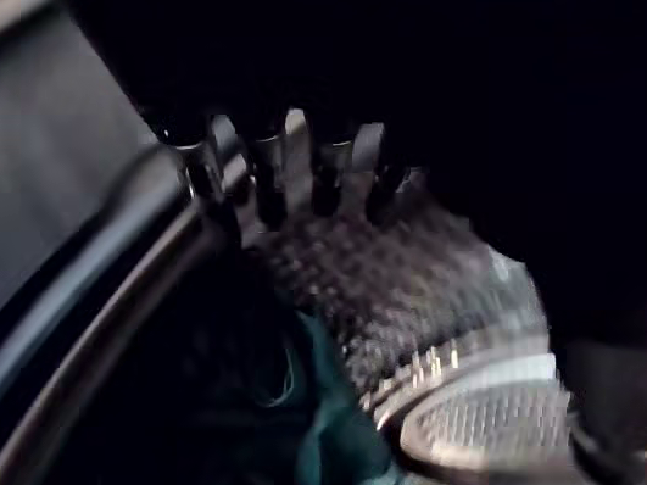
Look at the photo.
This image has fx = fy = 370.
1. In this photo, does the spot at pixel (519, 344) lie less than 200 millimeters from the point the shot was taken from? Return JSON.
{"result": true}
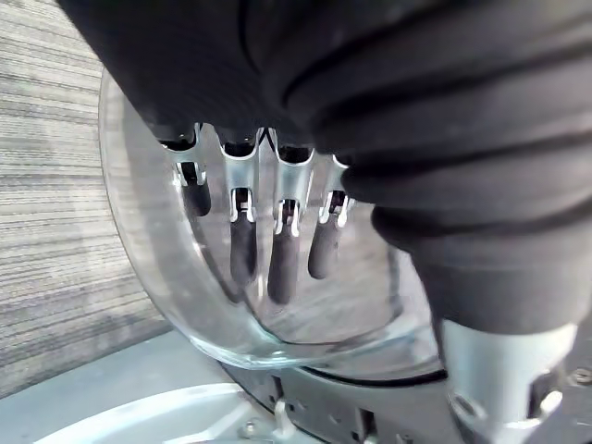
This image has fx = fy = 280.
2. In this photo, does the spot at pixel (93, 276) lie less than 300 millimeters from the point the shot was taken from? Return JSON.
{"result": false}
